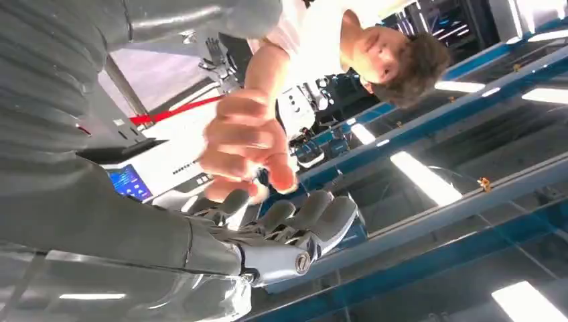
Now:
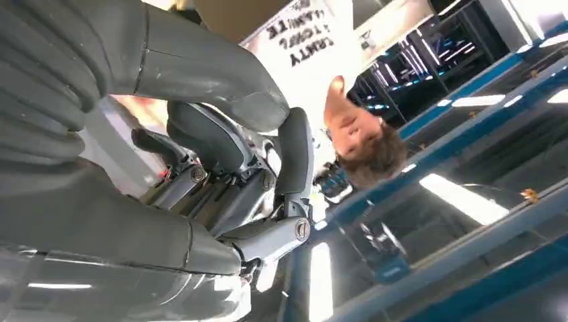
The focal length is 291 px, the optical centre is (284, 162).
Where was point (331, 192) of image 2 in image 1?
[303, 157]
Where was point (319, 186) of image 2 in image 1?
[292, 149]
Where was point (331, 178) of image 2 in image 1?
[306, 144]
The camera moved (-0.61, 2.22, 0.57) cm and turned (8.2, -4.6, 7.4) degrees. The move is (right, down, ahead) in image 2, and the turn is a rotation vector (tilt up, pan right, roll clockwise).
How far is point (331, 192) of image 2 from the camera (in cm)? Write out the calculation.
Same point in image 1: (303, 157)
Lens distortion: small
Corrected for the turn = (303, 157) rotated by (-8.2, 4.6, -7.4) degrees = (329, 195)
Parallax in y = 195 - 192 = 3 px, too small to triangulate
Estimated depth ~ 219.8 cm
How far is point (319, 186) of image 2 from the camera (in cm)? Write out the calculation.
Same point in image 1: (292, 149)
Lens distortion: small
Corrected for the turn = (292, 149) rotated by (-8.2, 4.6, -7.4) degrees = (316, 188)
Parallax in x = 316 - 319 = -3 px, too small to triangulate
Estimated depth ~ 221.6 cm
